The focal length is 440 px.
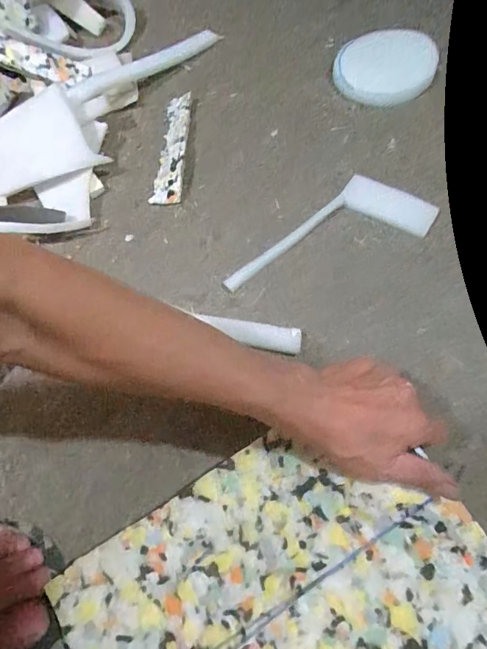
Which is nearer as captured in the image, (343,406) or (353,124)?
(343,406)

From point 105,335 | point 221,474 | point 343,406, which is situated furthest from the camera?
point 221,474

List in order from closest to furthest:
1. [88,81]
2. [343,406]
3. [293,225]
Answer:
[343,406], [293,225], [88,81]

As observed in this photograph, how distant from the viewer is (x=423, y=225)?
53.5 cm

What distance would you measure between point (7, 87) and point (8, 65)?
41mm

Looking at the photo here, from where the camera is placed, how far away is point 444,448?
16.25 inches

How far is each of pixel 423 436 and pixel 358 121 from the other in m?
0.484

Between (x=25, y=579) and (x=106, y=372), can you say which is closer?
(x=106, y=372)

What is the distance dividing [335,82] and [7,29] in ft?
1.569

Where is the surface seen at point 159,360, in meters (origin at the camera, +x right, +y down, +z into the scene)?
(-0.053, 0.022, 0.274)

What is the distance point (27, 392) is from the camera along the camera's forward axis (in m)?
0.457

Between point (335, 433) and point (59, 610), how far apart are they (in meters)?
0.249

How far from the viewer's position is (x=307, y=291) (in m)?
0.499

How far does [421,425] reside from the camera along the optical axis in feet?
1.059

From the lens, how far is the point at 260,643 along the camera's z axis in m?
0.315

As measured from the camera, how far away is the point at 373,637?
0.310m

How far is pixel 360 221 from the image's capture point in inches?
21.32

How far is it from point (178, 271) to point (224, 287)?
2.47 inches

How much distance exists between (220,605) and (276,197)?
1.465 feet

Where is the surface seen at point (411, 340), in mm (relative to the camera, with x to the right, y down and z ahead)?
(180, 17, 470)

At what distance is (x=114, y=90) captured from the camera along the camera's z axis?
0.633 metres

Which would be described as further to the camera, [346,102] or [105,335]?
[346,102]

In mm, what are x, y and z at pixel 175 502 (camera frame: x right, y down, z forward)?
(-56, 147, 361)
